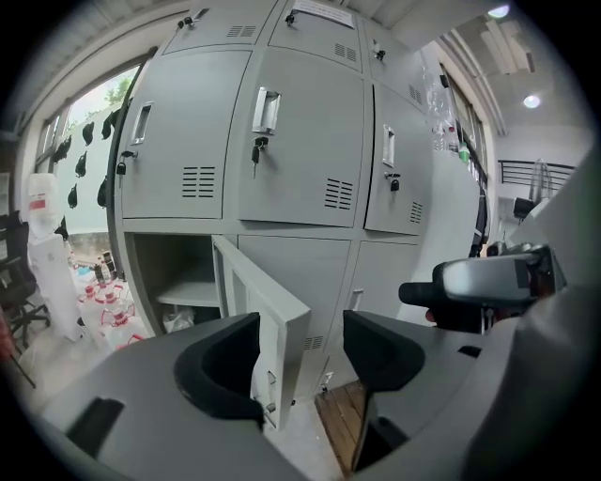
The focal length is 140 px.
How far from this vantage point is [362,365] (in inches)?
2.40

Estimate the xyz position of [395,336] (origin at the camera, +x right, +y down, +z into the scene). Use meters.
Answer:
(0.040, 0.040, 0.047)

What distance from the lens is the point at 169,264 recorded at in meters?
0.40

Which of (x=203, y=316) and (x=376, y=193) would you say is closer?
(x=376, y=193)

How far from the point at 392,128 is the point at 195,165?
1.595ft

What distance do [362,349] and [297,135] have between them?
0.33 meters

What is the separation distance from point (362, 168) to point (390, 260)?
284mm

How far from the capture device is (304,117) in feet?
0.77

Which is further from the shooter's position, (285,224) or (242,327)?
(285,224)

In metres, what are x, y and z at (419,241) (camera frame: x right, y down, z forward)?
(0.424, -0.001, 0.419)

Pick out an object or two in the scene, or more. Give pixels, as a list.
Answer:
- door (259, 304)

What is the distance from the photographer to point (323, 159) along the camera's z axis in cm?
26.9

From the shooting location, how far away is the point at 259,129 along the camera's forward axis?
21.5cm

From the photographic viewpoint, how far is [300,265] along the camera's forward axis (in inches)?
12.57

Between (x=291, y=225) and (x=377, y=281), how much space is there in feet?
1.05

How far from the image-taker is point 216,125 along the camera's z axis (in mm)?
204

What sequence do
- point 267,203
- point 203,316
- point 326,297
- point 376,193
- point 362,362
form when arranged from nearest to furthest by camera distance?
1. point 362,362
2. point 267,203
3. point 376,193
4. point 326,297
5. point 203,316

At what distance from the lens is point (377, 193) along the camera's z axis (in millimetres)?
317
